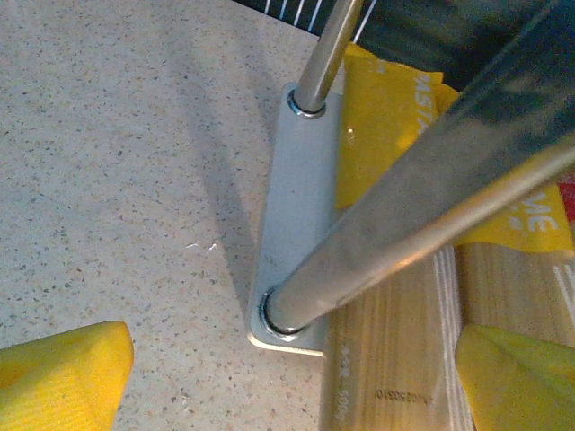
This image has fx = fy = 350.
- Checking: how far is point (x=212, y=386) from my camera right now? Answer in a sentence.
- In camera coordinates, point (x=212, y=386) has a depth of 22.5 cm.
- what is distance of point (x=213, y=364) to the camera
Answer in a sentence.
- From the look of it, point (x=213, y=364) is 23.1 cm from the camera.
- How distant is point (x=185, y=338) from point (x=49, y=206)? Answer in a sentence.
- Between point (x=49, y=206) and point (x=185, y=338), the distance is 13.6 cm.
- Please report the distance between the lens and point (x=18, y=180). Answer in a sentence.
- The camera is separated from point (x=18, y=180) by 25.0 cm.
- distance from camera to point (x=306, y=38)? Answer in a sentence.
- In camera coordinates, point (x=306, y=38) has a depth of 40.8 cm.
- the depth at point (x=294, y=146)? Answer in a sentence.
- The z-distance from the camera to point (x=294, y=146) is 24.7 cm.
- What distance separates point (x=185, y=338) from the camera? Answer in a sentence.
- In camera coordinates, point (x=185, y=338) has a depth of 23.3 cm.
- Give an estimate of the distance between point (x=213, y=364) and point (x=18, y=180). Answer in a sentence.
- A straight line from point (x=213, y=364) to point (x=18, y=180) would be 19.2 cm long.
